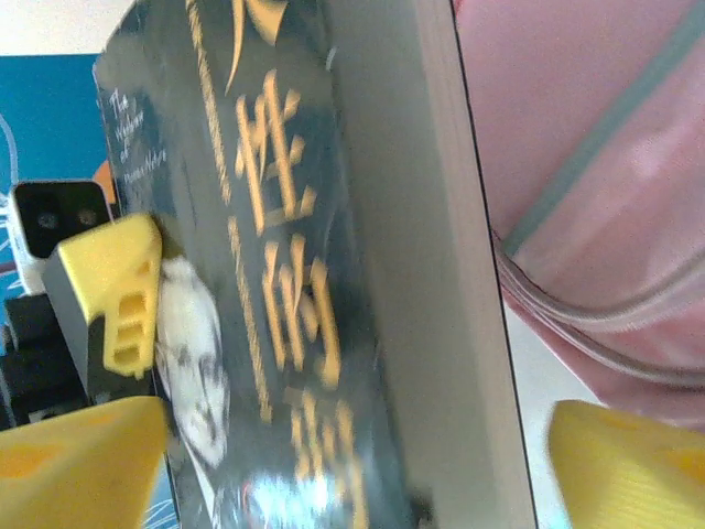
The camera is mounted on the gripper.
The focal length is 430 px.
how much left or right till im lined up with the book at (221, 115)
Use a full sentence.
The side offset from the fingertips to the book at (221, 115) works out to 3.2 centimetres to the left.
Along the viewing direction, how far away is the book at (221, 115)? Use a full sentence.
From the look of it, the book at (221, 115) is 10.2 centimetres from the camera.
